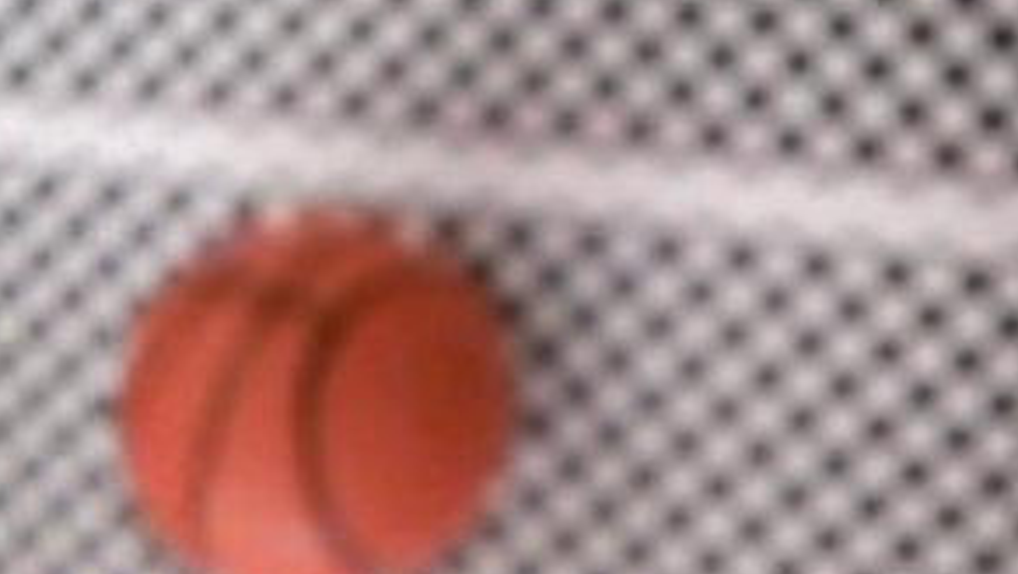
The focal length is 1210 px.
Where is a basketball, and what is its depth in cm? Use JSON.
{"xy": [316, 404], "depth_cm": 15.9}
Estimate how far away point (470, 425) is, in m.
0.173
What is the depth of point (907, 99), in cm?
20.2
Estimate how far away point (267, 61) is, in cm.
21.8
